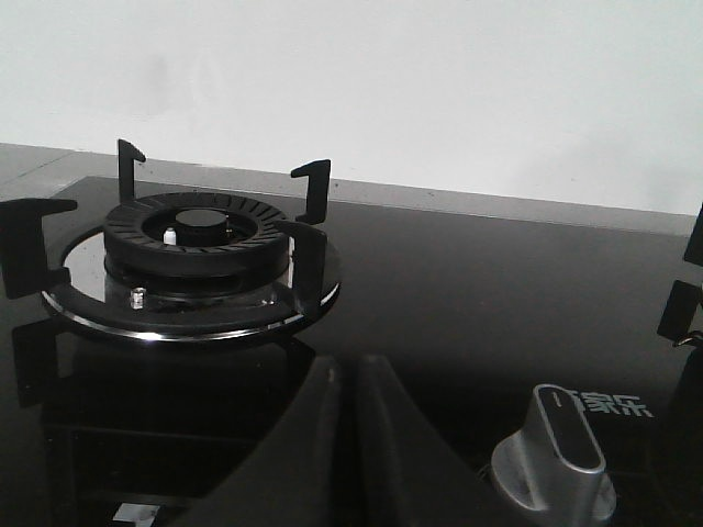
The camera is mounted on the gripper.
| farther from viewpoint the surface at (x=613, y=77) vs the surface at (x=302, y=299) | The surface at (x=613, y=77) |
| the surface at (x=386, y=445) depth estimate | 8.0cm |
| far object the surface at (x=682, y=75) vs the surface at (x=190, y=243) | The surface at (x=682, y=75) |
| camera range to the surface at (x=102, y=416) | 21.9cm |
